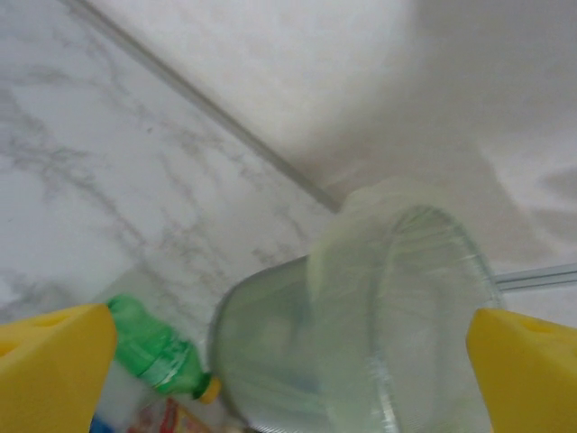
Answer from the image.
What distance separates the green bottle at (158,352) from the camera?
A) 951 mm B) 1554 mm C) 582 mm D) 356 mm
D
i need the depth for pixel (106,130)
A) 448 mm B) 228 mm
A
I want to know how far pixel (106,130) is from the green bottle at (158,352).
A) 158 mm B) 282 mm
B
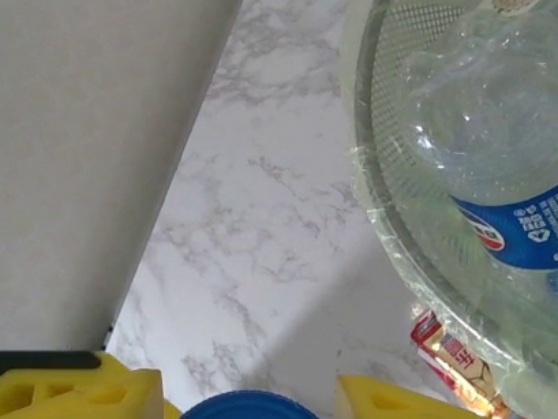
What distance separates pixel (294,219) from the camera?
A) 2064 mm B) 334 mm C) 613 mm D) 1125 mm
C
i need the depth for pixel (513,309)
A) 100 mm B) 56 mm C) 180 mm
C
I want to know how far pixel (513,309) is from pixel (294,219).
A) 714 mm B) 439 mm C) 1164 mm
B
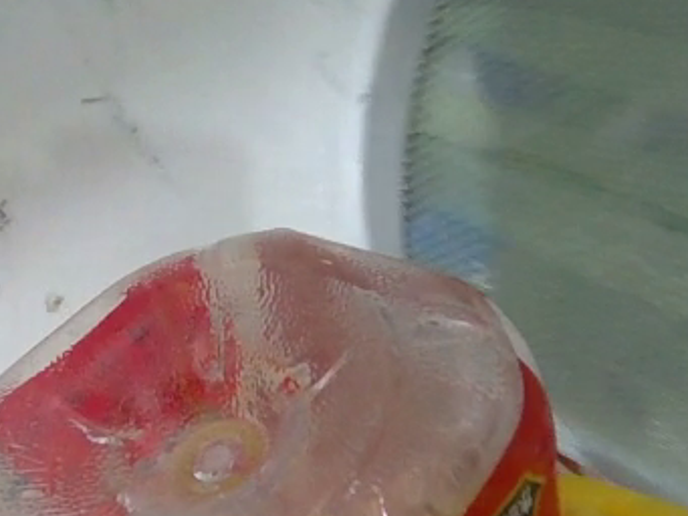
What distance separates pixel (567,23) from the camera?
A) 71 mm B) 113 mm C) 45 mm D) 179 mm
D
i need the depth for pixel (531,31)
A) 185 mm B) 93 mm C) 46 mm
A
I want to know how far pixel (499,353) is from pixel (567,23).
A) 118 mm B) 64 mm C) 35 mm D) 215 mm
A
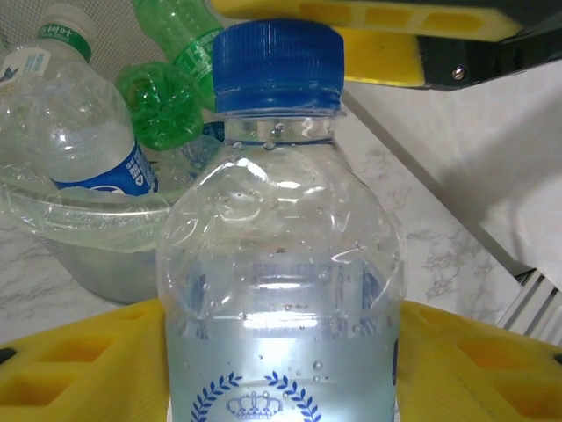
What distance separates pixel (544,112) from the camera?
A) 519 mm B) 244 mm
A
i need the depth for pixel (450,370)
A) 60 mm B) 7 mm C) 14 mm D) 29 mm
A
I want to know how far pixel (286,301) is from pixel (322,345).
A) 11 mm B) 47 mm C) 23 mm
A
